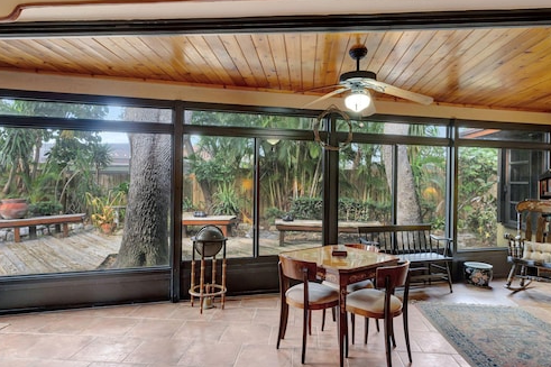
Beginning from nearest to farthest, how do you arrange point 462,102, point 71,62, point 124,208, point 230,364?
point 230,364
point 71,62
point 124,208
point 462,102

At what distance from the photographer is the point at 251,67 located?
375 centimetres

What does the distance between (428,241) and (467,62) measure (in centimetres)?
272

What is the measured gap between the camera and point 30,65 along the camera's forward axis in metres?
3.64

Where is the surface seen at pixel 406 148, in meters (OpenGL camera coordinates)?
(1.94, 0.52, -5.18)

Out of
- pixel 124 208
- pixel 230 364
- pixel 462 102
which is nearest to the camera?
pixel 230 364

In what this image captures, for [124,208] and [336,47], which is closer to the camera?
[336,47]

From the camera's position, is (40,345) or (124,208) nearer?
(40,345)

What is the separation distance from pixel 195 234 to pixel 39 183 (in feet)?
5.96

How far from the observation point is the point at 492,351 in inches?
119

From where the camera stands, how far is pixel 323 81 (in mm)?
4262

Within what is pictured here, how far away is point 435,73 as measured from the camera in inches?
152

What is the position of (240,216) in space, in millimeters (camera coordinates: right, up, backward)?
(-453, -422, -4631)

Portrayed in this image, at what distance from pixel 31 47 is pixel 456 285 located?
5.76 m

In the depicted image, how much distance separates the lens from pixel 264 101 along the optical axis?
14.9 feet

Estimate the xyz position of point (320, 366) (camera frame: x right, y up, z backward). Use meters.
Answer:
(0.35, -1.41, -2.77)

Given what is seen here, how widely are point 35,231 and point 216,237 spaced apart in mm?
2010

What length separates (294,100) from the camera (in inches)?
182

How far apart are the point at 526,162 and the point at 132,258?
6.03m

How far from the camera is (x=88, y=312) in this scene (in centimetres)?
387

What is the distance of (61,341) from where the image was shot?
3146 mm

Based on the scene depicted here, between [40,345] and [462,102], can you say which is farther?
[462,102]

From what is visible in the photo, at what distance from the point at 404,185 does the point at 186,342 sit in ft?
12.1
